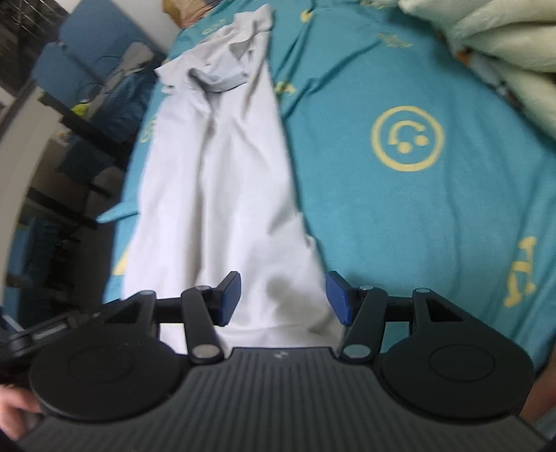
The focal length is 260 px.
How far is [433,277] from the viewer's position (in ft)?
0.526

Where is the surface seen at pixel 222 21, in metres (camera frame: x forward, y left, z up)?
(0.590, 0.179, 0.574)

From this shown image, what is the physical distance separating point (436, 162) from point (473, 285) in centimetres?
10.7

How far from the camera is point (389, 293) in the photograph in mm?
170

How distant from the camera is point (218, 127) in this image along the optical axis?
0.989ft

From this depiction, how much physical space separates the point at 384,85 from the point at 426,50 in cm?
12.3

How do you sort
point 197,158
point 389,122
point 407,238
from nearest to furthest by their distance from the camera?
point 407,238
point 389,122
point 197,158

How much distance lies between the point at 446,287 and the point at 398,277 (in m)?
0.038

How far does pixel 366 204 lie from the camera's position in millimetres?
205

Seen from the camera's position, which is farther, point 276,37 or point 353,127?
point 276,37

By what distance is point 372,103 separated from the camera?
0.804 ft

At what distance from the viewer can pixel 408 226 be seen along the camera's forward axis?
0.183 meters

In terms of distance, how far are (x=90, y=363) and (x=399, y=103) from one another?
11.67 inches

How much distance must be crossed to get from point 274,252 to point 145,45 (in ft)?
4.263

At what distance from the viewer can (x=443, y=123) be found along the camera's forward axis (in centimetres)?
20.5

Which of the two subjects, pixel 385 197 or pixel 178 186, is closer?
pixel 385 197

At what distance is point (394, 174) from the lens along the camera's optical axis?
0.204 meters

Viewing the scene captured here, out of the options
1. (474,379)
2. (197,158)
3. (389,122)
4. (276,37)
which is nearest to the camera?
(474,379)

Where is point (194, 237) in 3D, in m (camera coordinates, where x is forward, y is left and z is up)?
(0.245, 0.088, -0.021)

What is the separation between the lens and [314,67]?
0.302 metres

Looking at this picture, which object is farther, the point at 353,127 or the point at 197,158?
the point at 197,158

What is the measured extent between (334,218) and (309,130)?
10.5cm

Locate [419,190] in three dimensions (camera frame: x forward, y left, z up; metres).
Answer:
(0.189, -0.111, 0.021)
